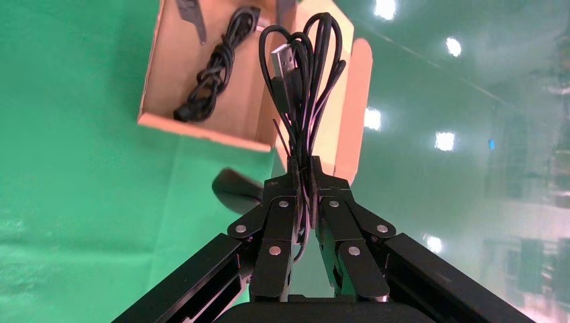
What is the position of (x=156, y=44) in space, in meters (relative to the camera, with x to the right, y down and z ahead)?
(-0.170, -0.156, 0.378)

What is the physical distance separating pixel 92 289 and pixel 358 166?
458mm

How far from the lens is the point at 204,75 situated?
0.397 m

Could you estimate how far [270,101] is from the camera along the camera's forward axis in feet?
1.449

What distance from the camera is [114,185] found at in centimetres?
35.8

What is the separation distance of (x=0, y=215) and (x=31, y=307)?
0.349 feet

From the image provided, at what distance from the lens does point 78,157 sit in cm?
33.8

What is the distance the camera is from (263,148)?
416 millimetres

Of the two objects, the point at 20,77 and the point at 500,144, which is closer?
the point at 20,77

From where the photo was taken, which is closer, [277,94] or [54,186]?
[277,94]

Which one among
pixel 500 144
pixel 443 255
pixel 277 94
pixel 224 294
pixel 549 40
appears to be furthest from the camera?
pixel 549 40

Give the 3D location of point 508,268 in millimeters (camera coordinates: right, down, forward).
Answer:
(685, 321, 896)

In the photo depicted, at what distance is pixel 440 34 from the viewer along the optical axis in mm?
715

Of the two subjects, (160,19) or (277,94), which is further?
(160,19)

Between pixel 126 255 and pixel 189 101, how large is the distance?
0.212m

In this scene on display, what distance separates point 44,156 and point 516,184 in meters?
1.174

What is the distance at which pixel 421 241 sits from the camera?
67.1 cm

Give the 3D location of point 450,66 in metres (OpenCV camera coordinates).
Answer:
(0.414, -0.248, 0.735)

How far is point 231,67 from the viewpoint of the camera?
41.8cm

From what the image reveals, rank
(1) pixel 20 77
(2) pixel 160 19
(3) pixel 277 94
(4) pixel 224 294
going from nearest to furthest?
(4) pixel 224 294, (3) pixel 277 94, (1) pixel 20 77, (2) pixel 160 19

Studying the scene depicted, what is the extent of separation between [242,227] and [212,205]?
331mm

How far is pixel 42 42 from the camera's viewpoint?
12.68 inches

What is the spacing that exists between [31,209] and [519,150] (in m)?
1.214
